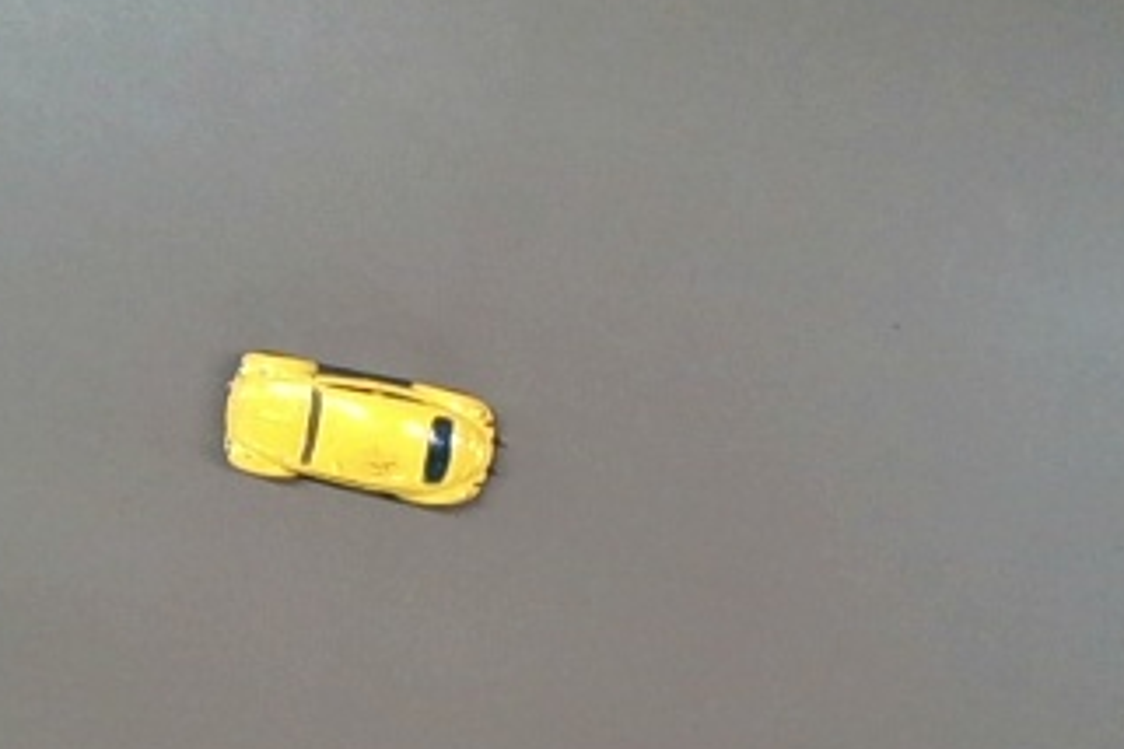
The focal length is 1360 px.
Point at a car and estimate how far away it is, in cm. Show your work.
Location: (358, 435)
Edge pixels: (224, 407), (496, 456)
Apparent size = sqrt((496 - 224)^2 + (456 - 407)^2) = 276 px
True size: about 10.8 cm
Depth = focal length * true size / apparent size = 1360 * 10.8 / 276 = 53.2 cm
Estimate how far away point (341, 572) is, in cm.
56.4
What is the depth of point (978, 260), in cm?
53.1
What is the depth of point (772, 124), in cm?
52.5
